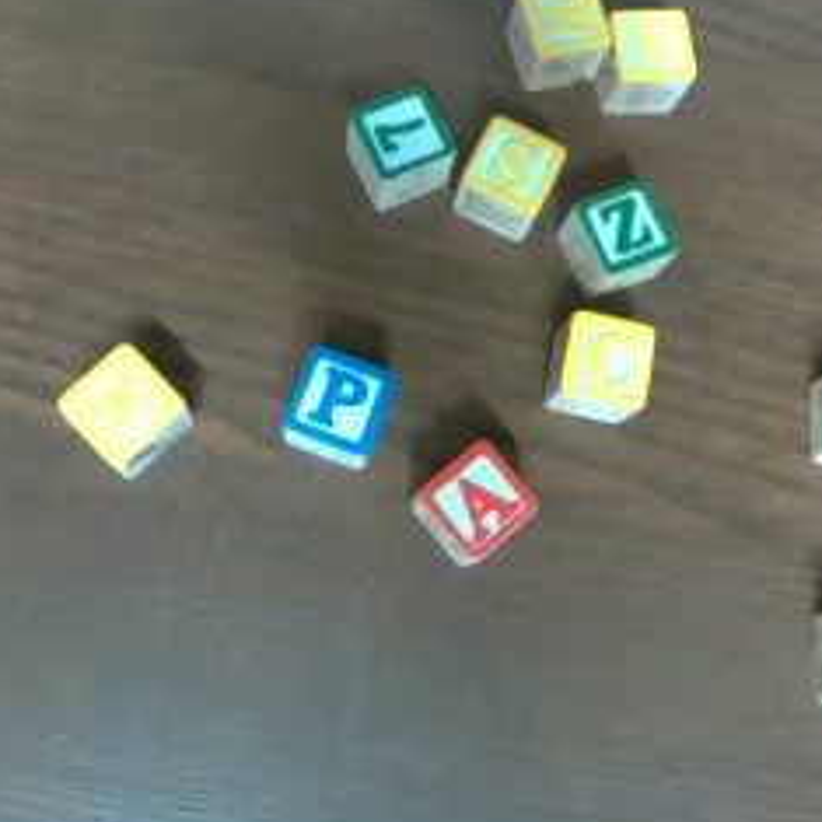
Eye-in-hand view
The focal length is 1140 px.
Query: Does dragging the yellow cube at pixel (124, 407) rightward take it away from the middle of the image?
(A) yes (B) no
Result: B
Query: Should someone behind the camera, looking the same way, grab the yellow cube at pixel (124, 407) with their left or right hand if they want to reach across their body?
(A) right (B) left
Result: A
